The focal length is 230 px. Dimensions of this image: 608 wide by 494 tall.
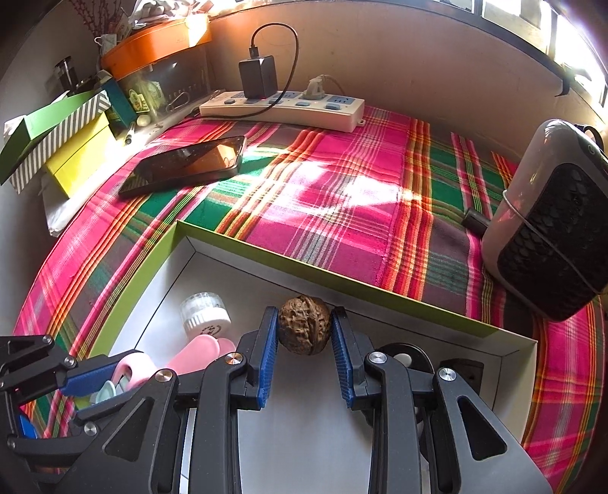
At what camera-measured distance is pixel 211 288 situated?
0.146 meters

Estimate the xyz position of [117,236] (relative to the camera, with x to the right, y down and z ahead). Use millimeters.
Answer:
(-189, -19, 184)

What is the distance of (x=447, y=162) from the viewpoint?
0.736 ft

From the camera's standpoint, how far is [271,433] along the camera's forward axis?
0.317ft

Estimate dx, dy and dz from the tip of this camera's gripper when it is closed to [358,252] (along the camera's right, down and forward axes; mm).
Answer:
(38, -38, 28)

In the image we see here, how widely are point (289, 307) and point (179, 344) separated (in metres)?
0.079

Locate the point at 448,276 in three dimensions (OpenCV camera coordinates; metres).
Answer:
(0.104, 0.015, 0.143)

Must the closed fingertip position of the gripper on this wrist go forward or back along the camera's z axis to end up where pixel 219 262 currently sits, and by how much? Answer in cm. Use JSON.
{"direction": "forward", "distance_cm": 2.7}

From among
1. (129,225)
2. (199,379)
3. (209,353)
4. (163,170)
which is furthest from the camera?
(163,170)

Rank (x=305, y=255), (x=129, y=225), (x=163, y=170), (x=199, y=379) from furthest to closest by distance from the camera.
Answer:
1. (x=163, y=170)
2. (x=129, y=225)
3. (x=305, y=255)
4. (x=199, y=379)

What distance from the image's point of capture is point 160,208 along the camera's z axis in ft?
0.650

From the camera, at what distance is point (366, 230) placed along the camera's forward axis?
0.169 metres

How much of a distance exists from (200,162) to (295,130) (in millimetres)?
121

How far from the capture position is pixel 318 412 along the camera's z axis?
10.3 centimetres

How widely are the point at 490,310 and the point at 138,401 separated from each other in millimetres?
203

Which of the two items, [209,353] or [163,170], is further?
[163,170]

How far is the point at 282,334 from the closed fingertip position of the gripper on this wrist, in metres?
0.024

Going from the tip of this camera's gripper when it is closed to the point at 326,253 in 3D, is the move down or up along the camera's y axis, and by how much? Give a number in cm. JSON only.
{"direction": "up", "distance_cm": 3.7}

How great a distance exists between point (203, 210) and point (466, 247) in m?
0.222

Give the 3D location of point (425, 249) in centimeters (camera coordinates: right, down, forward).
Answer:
(9.1, -0.4, 15.7)

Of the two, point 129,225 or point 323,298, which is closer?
point 323,298

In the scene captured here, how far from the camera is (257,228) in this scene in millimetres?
173

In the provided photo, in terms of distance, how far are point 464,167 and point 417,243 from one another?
0.523 feet

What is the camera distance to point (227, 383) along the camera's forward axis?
6.5 cm

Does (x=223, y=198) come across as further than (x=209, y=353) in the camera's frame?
Yes

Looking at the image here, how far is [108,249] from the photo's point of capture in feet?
0.577

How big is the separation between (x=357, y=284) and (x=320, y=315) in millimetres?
22
